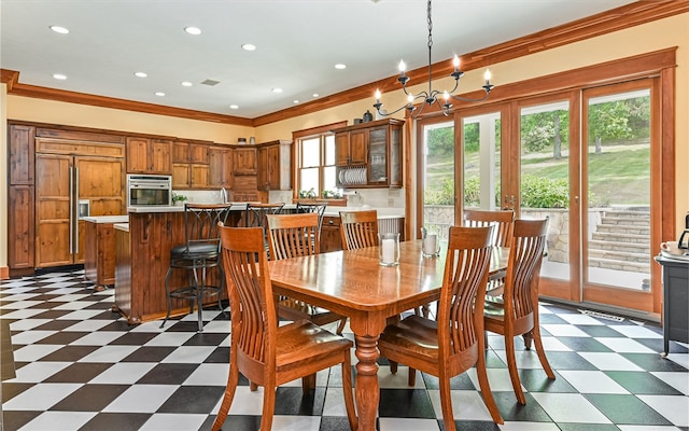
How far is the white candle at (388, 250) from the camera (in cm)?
219.1
